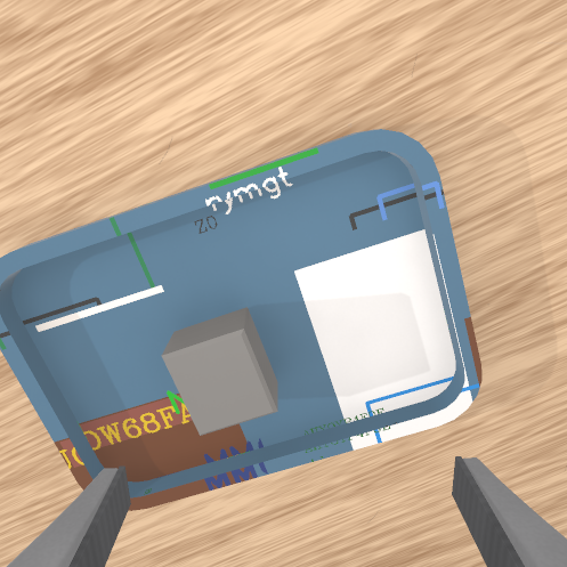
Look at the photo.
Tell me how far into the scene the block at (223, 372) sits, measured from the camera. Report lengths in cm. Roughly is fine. 14 centimeters.
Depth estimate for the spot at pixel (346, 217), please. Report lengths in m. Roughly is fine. 0.14 meters.
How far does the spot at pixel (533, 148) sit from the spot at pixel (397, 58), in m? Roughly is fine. 0.05 meters.
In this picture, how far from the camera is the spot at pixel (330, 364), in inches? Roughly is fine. 6 inches.
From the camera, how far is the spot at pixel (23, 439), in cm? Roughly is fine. 17 centimeters.
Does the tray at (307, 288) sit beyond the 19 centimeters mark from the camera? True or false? False.
